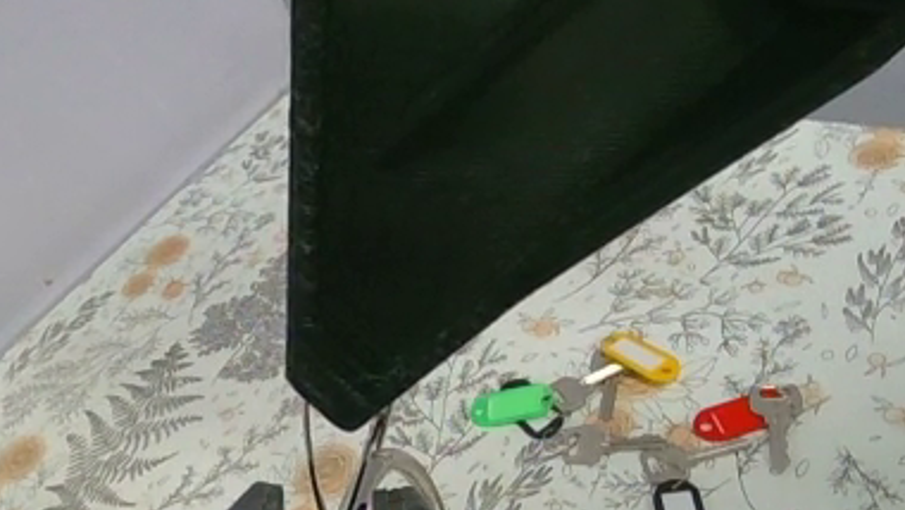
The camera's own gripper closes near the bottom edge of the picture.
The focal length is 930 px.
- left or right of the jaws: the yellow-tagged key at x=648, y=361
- Right.
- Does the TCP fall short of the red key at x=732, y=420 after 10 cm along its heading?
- Yes.
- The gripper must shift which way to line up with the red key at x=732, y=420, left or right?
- Right.
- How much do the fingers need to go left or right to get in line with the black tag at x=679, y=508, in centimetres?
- 16.6 cm to the right.
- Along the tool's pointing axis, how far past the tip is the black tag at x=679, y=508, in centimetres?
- Around 16.1 cm.
